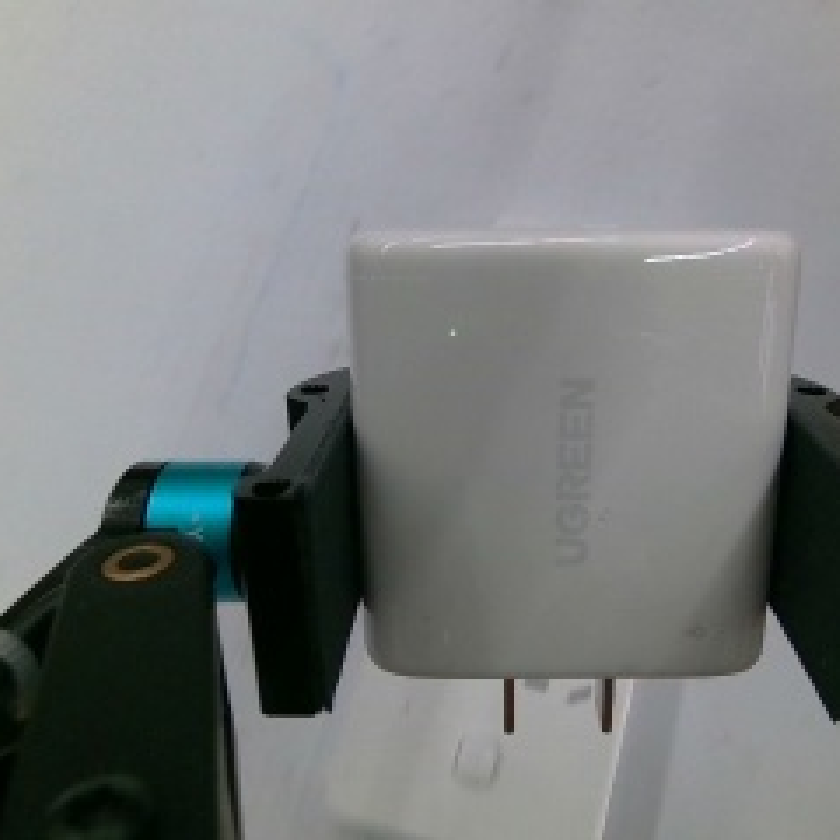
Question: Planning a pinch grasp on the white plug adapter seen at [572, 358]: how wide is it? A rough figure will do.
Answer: 5cm.

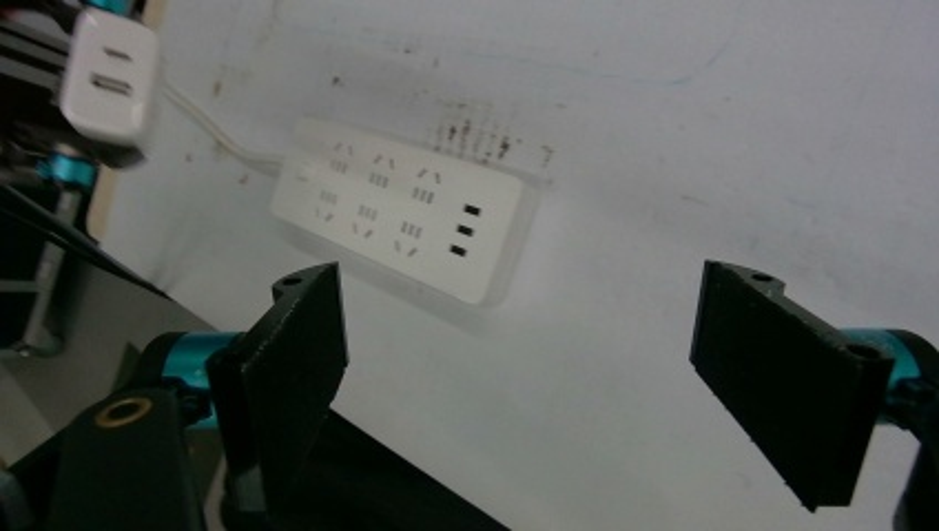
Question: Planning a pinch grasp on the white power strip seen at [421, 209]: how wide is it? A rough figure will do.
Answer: 8cm.

